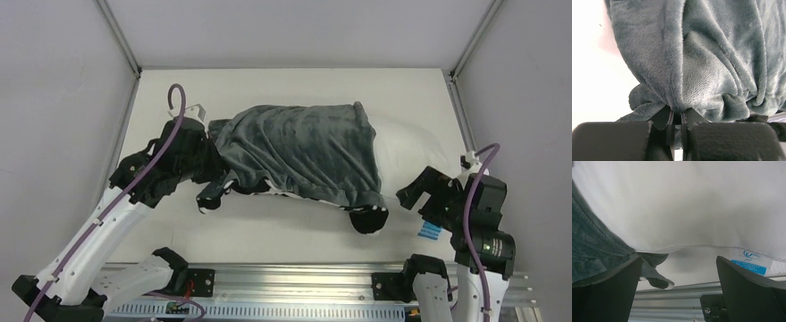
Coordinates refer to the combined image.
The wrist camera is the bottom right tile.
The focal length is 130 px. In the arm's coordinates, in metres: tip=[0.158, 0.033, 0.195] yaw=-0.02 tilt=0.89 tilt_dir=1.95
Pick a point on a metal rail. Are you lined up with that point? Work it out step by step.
Metal rail: pixel (679, 290)
Where the gripper would land, going straight down: (713, 244)
Offset right in the image ≈ -0.098 m
Offset up in the image ≈ -0.138 m
Image right, in the arm's axes = (cos(yaw), sin(yaw)) = (cos(-0.02), sin(-0.02)) = (1.000, -0.020)
Image up, in the arm's axes = (-sin(yaw), cos(yaw)) = (0.020, 1.000)
Move = offset right × image right + offset up × image up = -0.098 × (1.000, -0.020) + (-0.138) × (0.020, 1.000) = (-0.101, -0.136) m
Target = tip + move = (0.158, 0.033) + (-0.101, -0.136) = (0.057, -0.103) m
Distance to move = √((-0.101)² + (-0.136)²) = 0.169 m
Lined up (within 0.02 m)? 0.169 ≥ 0.02, so no
